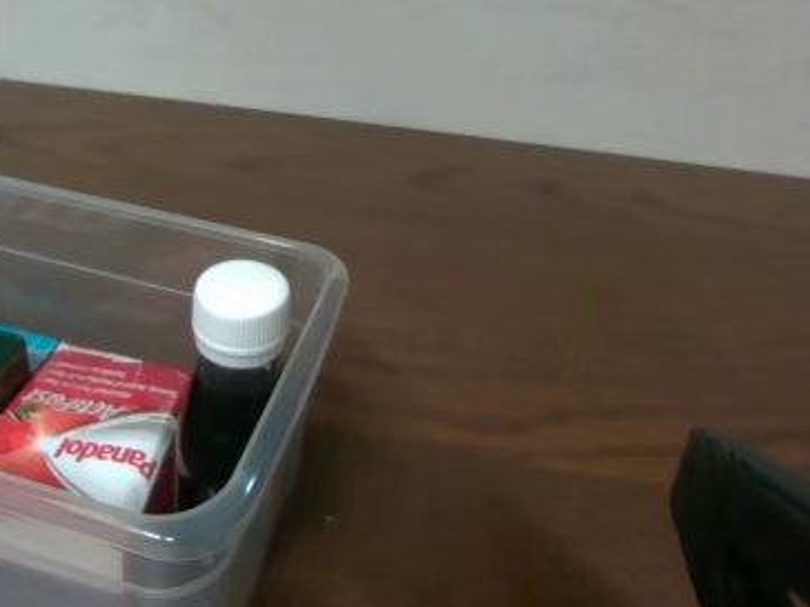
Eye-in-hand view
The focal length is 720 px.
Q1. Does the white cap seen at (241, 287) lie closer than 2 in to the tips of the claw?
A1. no

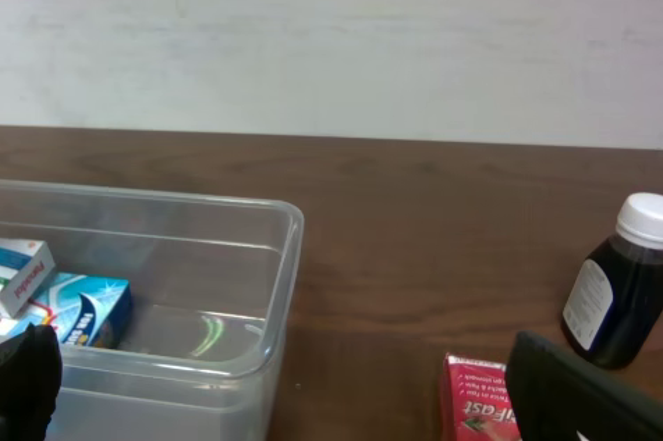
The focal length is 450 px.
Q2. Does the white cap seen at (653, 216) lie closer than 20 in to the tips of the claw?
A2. yes

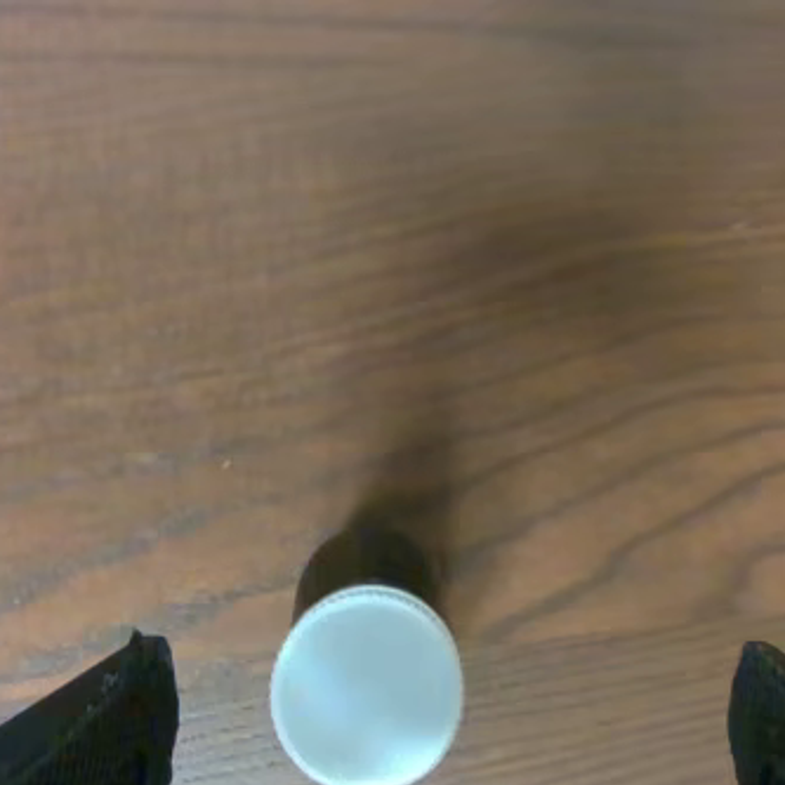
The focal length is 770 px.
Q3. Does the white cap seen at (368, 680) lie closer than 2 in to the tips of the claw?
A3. yes

